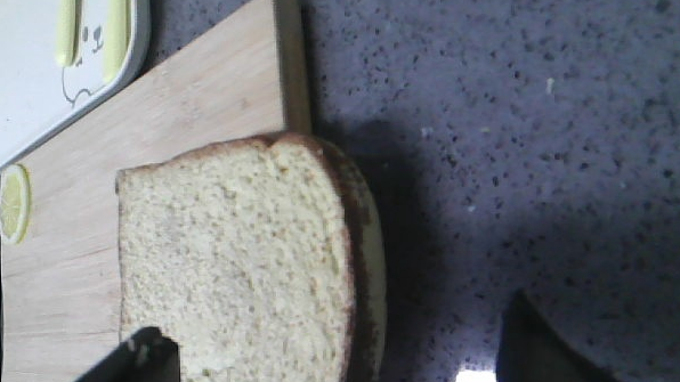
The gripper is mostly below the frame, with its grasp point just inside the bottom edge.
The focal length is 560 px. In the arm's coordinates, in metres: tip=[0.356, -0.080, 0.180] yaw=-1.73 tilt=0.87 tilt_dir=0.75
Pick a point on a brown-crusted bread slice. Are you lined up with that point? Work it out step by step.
Brown-crusted bread slice: pixel (251, 240)
Going straight down, the gripper lands at: (501, 337)
Offset right in the image ≈ -0.073 m
Offset up in the image ≈ 0.032 m
Image right, in the arm's axes = (cos(yaw), sin(yaw)) = (cos(-1.73), sin(-1.73)) = (-0.159, -0.987)
Image up, in the arm's axes = (-sin(yaw), cos(yaw)) = (0.987, -0.159)
Move = offset right × image right + offset up × image up = -0.073 × (-0.159, -0.987) + 0.032 × (0.987, -0.159) = (0.043, 0.067) m
Target = tip + move = (0.356, -0.080) + (0.043, 0.067) = (0.399, -0.013) m
Distance to move = √(0.043² + 0.067²) = 0.080 m
Lined up (within 0.02 m)? 0.080 ≥ 0.02, so no
